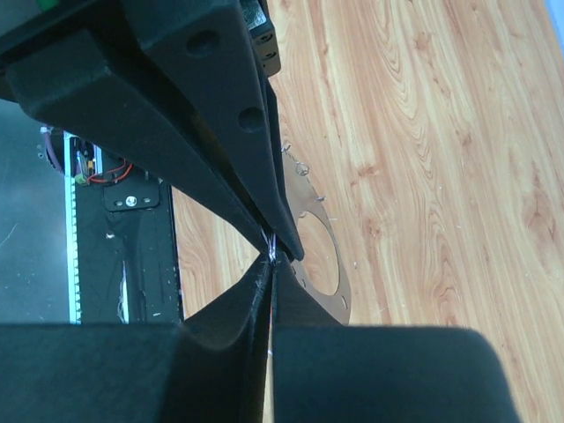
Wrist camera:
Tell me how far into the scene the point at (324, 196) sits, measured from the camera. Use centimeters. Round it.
The depth is 55 centimeters.

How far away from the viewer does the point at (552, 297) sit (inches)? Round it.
The camera is 22 inches from the point at (552, 297).

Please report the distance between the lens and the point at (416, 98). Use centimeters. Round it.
About 61 centimeters from the camera.

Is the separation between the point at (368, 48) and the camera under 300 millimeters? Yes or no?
No.

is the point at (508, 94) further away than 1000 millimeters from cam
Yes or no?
No.

